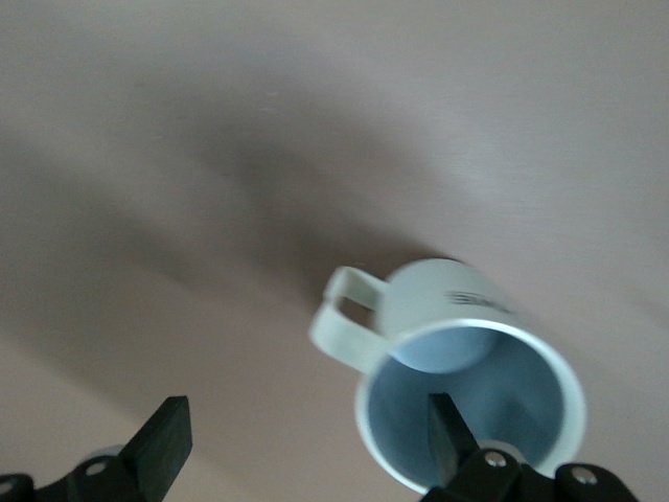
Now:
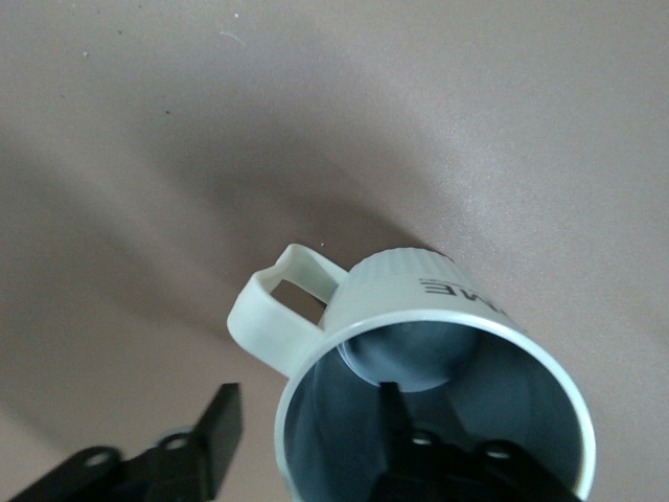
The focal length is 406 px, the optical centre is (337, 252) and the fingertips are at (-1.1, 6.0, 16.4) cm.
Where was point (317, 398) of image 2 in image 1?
[382, 384]
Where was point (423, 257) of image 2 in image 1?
[444, 269]
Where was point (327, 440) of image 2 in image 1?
[392, 414]
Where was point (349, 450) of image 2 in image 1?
[410, 421]
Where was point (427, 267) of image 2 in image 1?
[449, 279]
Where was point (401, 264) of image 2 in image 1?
[431, 279]
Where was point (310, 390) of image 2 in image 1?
[378, 380]
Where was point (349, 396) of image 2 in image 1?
[402, 380]
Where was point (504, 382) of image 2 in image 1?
[517, 367]
